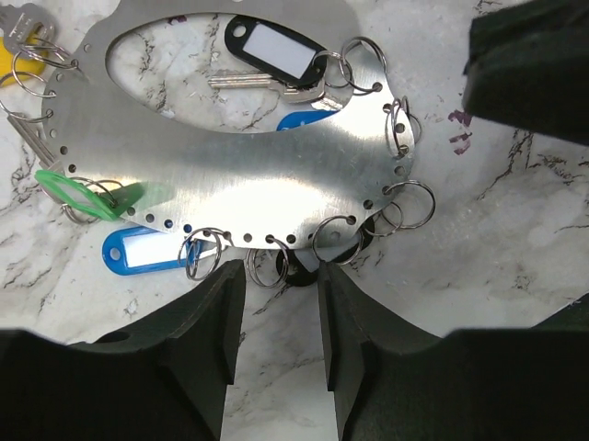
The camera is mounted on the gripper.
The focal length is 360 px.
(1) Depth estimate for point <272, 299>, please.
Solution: The depth is 0.170 m.
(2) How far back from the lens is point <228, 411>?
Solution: Somewhere near 0.177 m.
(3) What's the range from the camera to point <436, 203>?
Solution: Its depth is about 0.157 m.
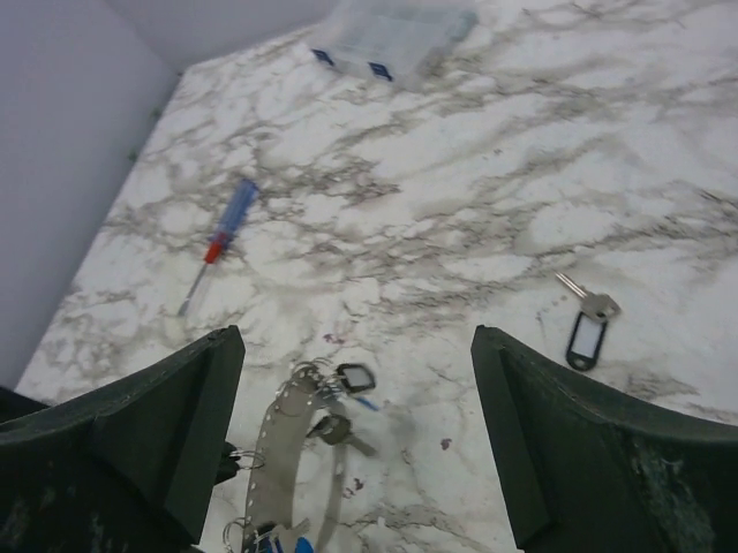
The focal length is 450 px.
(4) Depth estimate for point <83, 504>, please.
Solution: The depth is 0.069 m.
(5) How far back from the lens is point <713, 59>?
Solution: Somewhere near 0.381 m.
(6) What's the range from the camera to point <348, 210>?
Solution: Its depth is about 0.499 m.
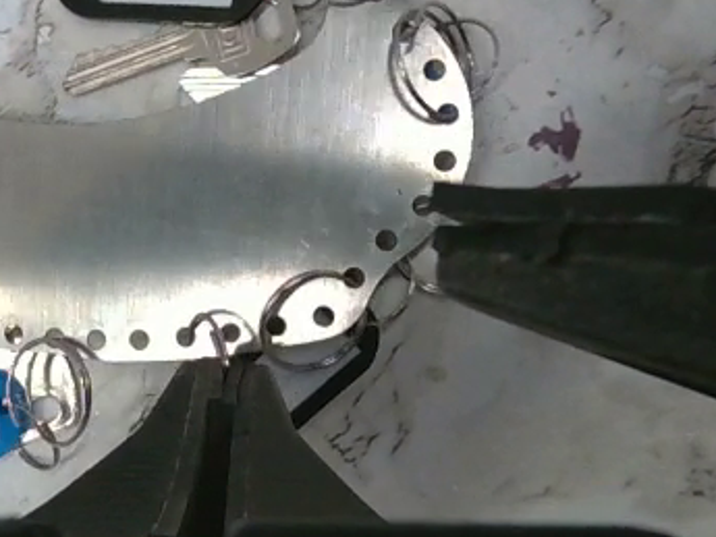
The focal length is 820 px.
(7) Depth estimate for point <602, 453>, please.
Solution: The depth is 0.175 m.
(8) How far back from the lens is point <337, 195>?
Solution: Somewhere near 0.167 m.
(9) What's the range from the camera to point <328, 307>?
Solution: Its depth is about 0.171 m.
